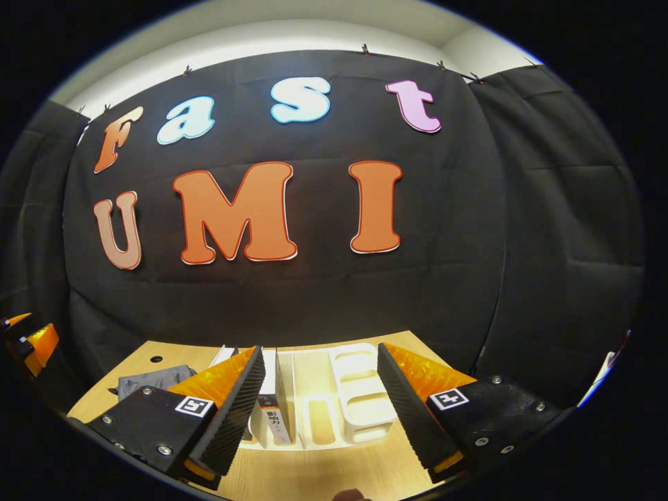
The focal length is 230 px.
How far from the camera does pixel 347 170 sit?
59.9 cm

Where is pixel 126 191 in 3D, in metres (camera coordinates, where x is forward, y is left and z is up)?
(0.452, 0.650, 0.225)

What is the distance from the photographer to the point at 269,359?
0.34 metres

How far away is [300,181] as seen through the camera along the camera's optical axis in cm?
58.0

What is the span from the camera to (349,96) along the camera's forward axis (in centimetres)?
54.4

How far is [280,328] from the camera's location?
2.268 ft

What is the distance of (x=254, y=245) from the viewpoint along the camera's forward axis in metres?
0.60

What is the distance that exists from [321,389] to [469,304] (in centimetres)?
65.5

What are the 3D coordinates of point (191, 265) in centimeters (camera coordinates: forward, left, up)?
(57.8, 43.4, -5.0)

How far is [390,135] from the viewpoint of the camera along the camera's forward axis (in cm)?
59.9

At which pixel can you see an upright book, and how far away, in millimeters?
(275,417), 249 millimeters

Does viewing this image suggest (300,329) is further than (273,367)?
Yes

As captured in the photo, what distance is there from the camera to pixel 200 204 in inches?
21.13

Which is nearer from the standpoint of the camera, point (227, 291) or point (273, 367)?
point (273, 367)

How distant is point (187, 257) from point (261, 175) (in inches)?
13.99

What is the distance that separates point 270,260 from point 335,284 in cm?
21.5

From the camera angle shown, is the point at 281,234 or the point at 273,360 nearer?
the point at 273,360

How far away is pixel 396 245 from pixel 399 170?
26.6 cm

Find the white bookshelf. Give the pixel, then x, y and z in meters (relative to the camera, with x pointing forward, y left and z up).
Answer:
(362, 400), at (0.309, -0.060, -0.300)
